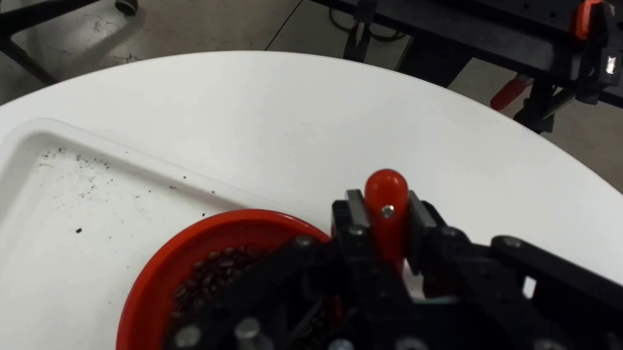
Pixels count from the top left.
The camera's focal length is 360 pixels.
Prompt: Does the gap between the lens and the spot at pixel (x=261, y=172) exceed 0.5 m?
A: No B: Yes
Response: A

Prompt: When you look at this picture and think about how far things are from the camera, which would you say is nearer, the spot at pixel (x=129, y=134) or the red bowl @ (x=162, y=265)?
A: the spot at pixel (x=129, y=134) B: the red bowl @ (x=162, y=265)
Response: B

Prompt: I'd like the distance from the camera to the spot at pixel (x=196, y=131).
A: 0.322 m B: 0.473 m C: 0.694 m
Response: A

